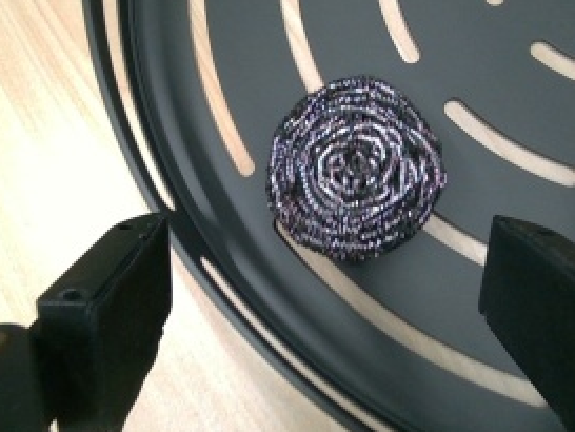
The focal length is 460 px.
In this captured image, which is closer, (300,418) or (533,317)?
(533,317)

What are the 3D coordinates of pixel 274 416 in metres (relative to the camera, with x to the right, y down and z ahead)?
(-0.005, 0.077, 0.177)

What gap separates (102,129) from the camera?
0.20 m

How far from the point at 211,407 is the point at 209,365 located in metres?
0.02

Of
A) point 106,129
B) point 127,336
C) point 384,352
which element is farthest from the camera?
point 106,129

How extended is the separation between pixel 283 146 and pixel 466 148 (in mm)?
77

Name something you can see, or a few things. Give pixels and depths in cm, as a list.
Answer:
- steel-wool scouring ball (354, 167): 14.2 cm

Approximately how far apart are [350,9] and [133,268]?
15.6 centimetres

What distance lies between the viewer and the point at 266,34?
0.19 m

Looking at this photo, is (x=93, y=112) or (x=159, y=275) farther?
(x=93, y=112)

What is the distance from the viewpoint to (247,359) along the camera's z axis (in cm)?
18.0

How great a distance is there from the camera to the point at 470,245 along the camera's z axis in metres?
0.17

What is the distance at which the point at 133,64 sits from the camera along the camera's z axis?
19.2 centimetres

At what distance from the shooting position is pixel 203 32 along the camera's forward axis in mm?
196

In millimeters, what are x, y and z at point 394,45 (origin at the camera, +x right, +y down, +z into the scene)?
(44, -70, 186)

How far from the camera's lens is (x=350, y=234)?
0.472 ft

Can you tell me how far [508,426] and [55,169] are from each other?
0.21 m

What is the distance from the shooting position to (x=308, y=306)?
179 mm
